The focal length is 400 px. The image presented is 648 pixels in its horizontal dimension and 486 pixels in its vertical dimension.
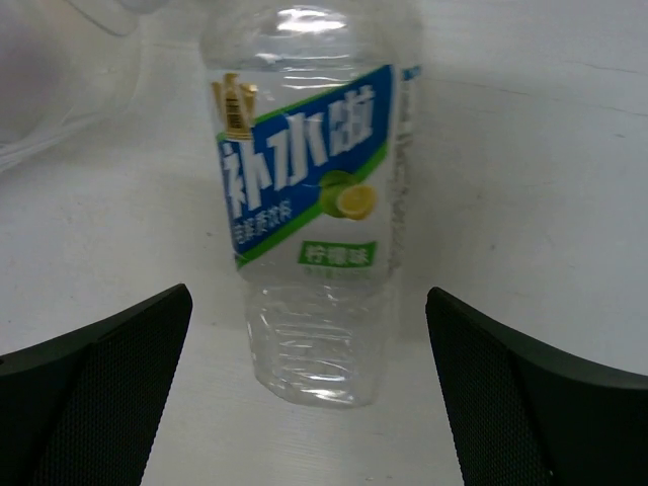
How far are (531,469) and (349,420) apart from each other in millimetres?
213

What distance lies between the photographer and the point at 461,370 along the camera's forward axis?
11.1 centimetres

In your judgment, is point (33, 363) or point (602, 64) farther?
point (602, 64)

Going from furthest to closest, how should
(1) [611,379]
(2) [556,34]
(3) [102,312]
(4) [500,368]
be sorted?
(3) [102,312] > (2) [556,34] > (4) [500,368] > (1) [611,379]

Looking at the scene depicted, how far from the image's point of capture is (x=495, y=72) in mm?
154

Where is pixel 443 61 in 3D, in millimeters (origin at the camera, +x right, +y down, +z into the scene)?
(47, -74, 154)

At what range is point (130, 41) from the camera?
16.1cm

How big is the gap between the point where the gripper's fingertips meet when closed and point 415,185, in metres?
0.074

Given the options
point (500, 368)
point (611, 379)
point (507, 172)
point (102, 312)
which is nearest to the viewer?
point (611, 379)

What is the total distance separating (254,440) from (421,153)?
9.51 inches

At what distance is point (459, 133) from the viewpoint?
0.550 ft

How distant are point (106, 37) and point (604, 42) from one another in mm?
195

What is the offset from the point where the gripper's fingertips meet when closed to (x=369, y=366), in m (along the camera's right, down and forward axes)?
(0.034, 0.055, 0.094)

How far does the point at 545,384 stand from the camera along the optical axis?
0.069m

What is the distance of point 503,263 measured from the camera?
198mm

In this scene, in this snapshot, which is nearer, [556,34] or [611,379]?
[611,379]

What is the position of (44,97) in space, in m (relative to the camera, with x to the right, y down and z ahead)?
(-0.126, -0.068, 0.177)

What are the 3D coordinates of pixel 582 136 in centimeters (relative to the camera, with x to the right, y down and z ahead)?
(10.8, -4.7, 16.4)

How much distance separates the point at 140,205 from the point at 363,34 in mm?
134

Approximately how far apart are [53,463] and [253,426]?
22.8cm

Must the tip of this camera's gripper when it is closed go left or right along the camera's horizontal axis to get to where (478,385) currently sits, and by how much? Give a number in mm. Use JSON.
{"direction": "right", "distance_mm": 45}

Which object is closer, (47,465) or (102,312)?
(47,465)

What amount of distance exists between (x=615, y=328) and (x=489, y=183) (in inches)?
4.55

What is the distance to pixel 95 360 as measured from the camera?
8.9cm

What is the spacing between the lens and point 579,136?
164 mm

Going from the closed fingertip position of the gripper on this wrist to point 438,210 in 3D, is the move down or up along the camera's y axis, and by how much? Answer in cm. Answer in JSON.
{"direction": "up", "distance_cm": 3.5}

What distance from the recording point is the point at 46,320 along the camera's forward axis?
0.821ft
